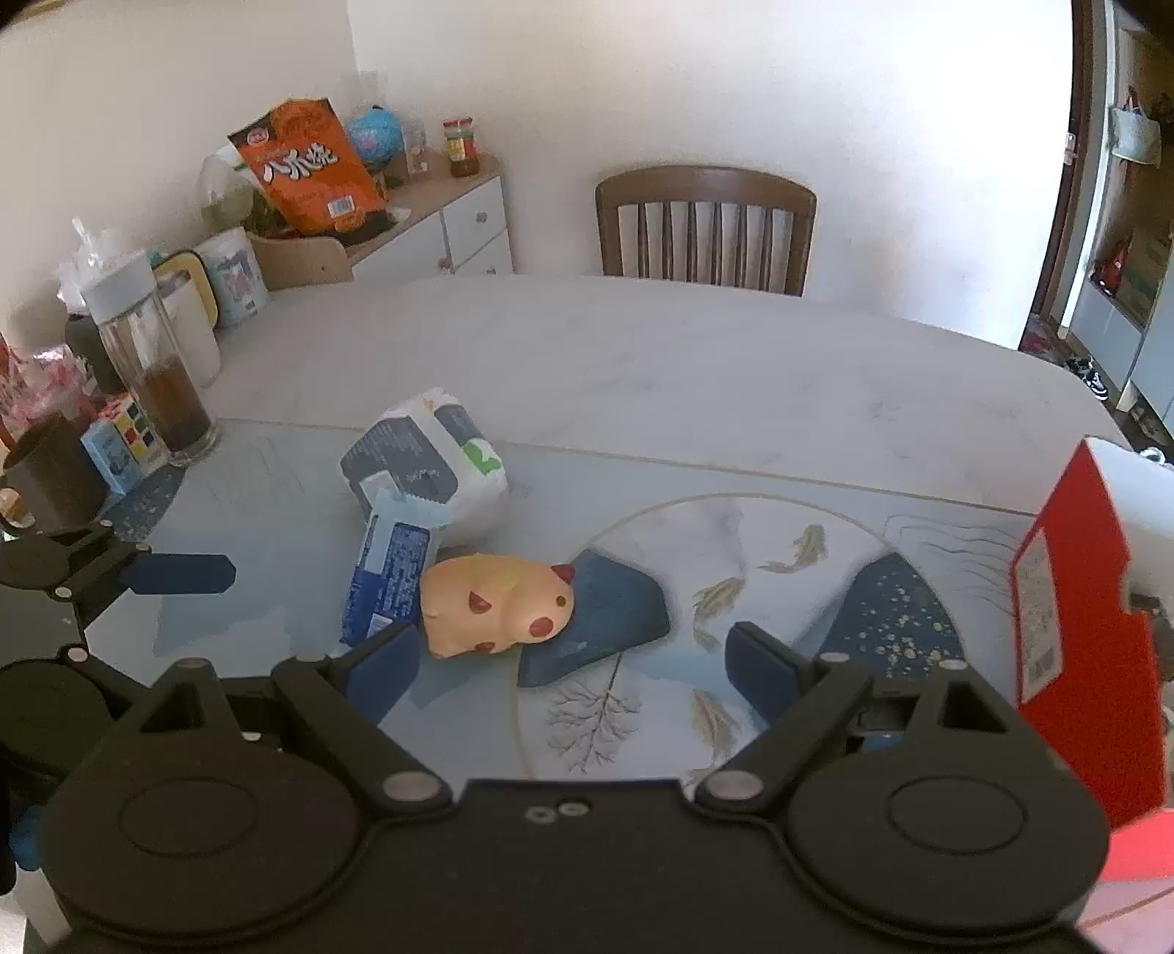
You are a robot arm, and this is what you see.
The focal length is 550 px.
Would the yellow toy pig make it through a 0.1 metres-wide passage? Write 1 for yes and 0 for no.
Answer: 1
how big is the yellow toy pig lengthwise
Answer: 0.072 metres
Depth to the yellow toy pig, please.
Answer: 0.241 metres
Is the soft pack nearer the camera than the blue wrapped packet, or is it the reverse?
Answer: the blue wrapped packet
